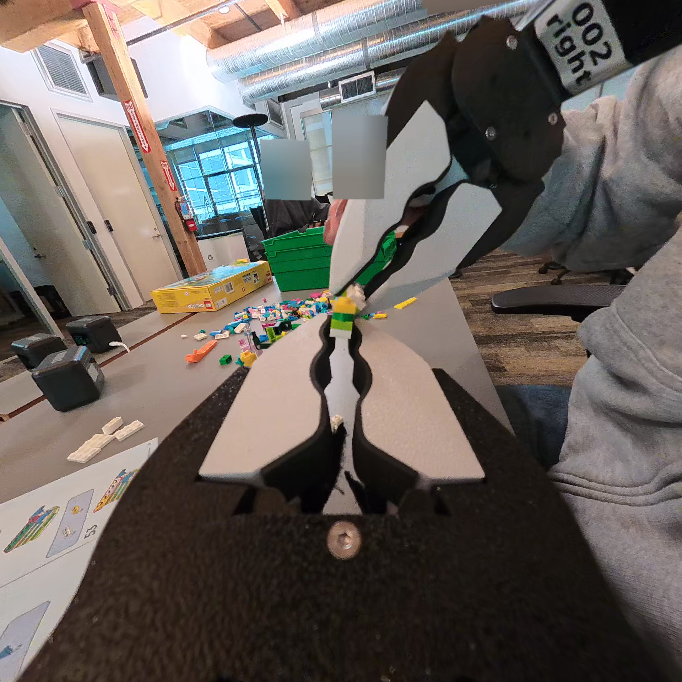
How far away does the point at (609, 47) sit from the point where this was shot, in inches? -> Depth: 4.6 in.
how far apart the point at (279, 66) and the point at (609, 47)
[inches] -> roughly 235.1 in
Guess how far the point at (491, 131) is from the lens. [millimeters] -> I'd say 135 mm.
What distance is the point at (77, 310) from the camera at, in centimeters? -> The camera is 422.2 cm from the point at (77, 310).
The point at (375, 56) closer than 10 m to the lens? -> yes
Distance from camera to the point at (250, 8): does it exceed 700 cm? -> no
